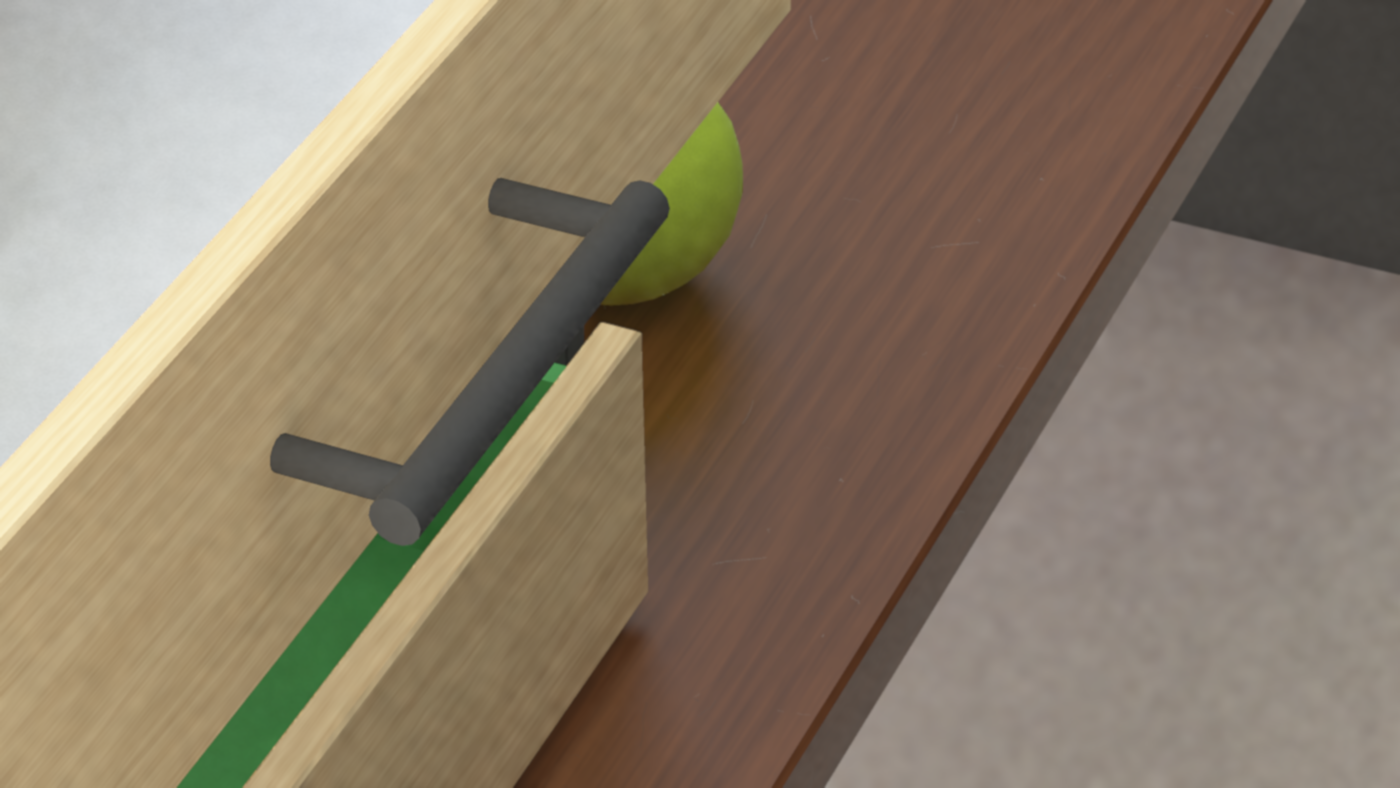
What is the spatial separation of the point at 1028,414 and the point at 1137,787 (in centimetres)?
98.6

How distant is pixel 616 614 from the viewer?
1072 millimetres

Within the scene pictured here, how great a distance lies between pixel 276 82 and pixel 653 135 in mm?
101

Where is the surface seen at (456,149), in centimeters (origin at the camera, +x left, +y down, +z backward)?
(5.0, -5.0, -78.5)

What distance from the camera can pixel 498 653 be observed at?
39.20 inches

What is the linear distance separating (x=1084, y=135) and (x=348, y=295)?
570 millimetres

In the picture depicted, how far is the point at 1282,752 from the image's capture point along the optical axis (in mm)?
2157

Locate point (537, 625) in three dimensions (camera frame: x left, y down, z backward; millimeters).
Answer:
(43, 61, -1017)

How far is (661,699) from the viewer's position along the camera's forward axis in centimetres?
106.7

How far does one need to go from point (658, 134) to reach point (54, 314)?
0.14 metres

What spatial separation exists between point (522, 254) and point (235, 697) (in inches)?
5.16

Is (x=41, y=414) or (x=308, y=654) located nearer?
(x=41, y=414)

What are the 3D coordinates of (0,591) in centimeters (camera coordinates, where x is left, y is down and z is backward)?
(11.8, 3.3, -65.4)

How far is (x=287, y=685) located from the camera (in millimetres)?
1061

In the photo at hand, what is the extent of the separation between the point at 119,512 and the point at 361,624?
0.40 m

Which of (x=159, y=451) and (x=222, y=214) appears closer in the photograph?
(x=159, y=451)

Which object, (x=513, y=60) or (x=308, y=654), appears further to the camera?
(x=308, y=654)

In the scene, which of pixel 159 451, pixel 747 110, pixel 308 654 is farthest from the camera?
pixel 747 110

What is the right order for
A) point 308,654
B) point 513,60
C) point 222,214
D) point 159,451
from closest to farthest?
1. point 159,451
2. point 513,60
3. point 222,214
4. point 308,654

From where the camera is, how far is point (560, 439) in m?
1.00

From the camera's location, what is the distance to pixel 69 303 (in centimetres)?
85.8

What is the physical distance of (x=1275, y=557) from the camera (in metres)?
2.29

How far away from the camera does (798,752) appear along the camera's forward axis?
3.448ft
